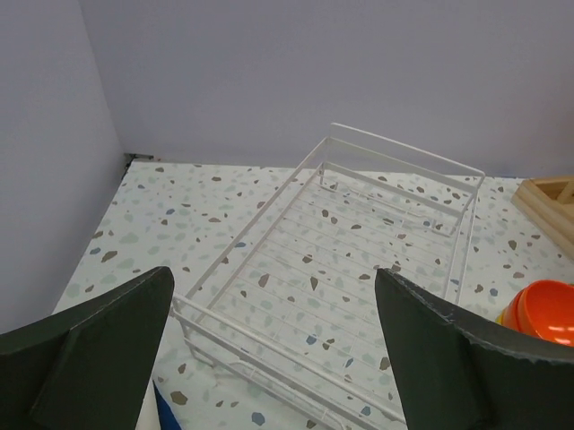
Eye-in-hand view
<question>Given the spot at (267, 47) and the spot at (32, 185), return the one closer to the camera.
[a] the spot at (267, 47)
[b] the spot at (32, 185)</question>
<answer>[b]</answer>
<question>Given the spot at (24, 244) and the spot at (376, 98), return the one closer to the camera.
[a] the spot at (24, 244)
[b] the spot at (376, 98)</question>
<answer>[a]</answer>
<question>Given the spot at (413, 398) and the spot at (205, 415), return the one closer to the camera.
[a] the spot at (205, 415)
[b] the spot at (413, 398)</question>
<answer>[b]</answer>
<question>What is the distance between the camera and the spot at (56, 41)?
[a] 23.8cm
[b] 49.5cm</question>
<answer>[b]</answer>
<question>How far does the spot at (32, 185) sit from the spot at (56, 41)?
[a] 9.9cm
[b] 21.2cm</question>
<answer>[b]</answer>
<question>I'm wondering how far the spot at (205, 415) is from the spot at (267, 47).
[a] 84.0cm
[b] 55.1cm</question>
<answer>[b]</answer>
